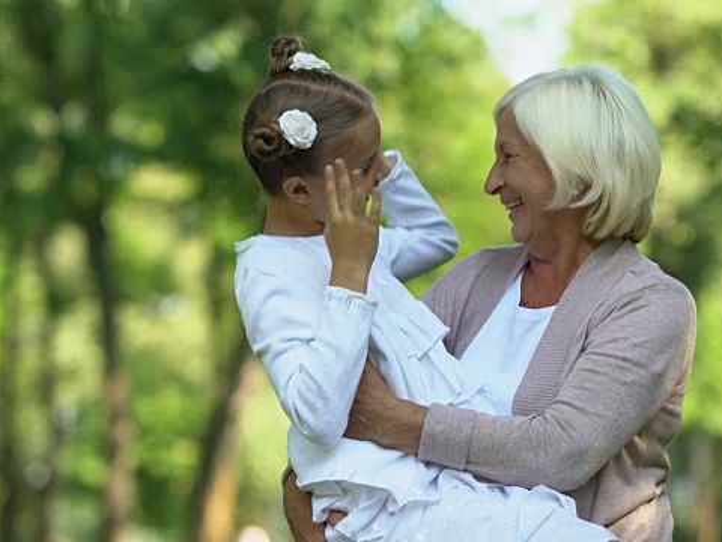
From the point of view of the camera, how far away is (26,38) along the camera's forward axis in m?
17.3

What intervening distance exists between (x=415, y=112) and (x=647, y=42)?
7.01m

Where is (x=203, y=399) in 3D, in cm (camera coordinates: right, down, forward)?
(-259, 212, 2701)

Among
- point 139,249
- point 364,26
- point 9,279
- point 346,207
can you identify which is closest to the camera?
point 346,207

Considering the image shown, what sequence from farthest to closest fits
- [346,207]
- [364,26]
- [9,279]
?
[9,279] → [364,26] → [346,207]

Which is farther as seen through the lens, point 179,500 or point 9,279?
point 179,500

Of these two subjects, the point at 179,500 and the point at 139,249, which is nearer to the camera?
the point at 139,249

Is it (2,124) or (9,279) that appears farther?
(9,279)

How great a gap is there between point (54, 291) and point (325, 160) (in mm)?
17752

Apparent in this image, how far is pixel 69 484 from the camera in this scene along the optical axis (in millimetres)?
31580

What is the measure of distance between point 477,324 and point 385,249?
275 mm

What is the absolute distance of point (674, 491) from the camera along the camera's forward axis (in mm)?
32230

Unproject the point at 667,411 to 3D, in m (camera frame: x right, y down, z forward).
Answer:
(0.62, 0.28, 3.29)

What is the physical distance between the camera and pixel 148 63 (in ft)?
50.2

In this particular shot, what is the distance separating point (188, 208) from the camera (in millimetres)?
17558

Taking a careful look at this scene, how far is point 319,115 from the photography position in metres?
3.22

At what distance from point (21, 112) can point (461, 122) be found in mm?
4778

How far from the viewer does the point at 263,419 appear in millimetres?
25117

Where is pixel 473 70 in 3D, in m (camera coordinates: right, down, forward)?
(1.25, -2.25, 18.30)

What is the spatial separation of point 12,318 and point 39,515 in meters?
3.96

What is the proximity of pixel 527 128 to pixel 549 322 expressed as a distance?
399 millimetres

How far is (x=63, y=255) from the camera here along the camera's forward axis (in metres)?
27.8

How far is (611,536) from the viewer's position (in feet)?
10.1
